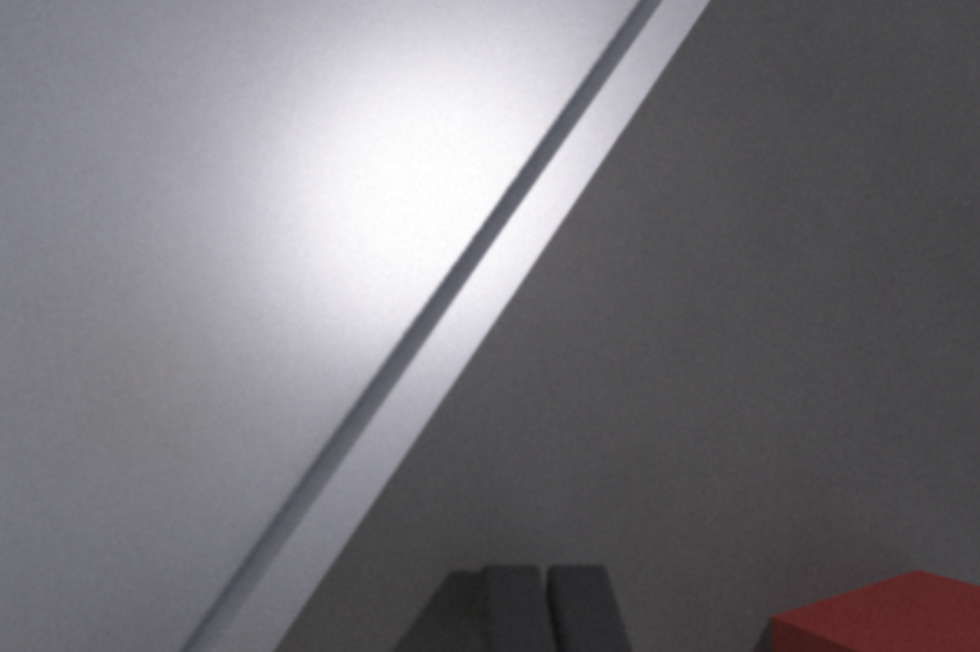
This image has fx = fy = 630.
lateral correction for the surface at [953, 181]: 4.1 in right
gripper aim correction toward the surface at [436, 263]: 0.6 in left, 1.8 in up
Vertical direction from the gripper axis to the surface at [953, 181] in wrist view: up
